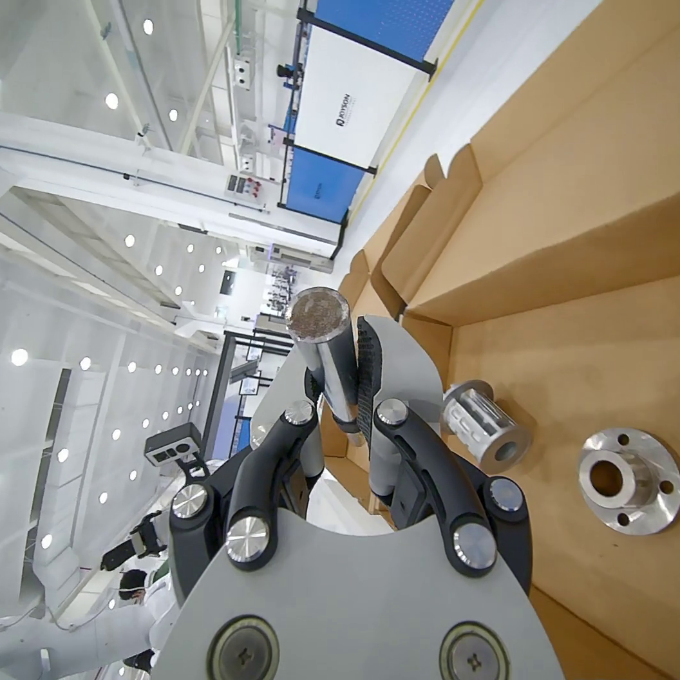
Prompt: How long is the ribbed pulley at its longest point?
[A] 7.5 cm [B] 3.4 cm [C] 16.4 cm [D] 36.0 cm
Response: [A] 7.5 cm

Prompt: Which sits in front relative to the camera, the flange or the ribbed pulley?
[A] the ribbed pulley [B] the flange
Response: [B] the flange

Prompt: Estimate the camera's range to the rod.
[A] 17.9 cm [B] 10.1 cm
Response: [B] 10.1 cm

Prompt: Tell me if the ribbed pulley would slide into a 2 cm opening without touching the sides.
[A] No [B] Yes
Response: [A] No

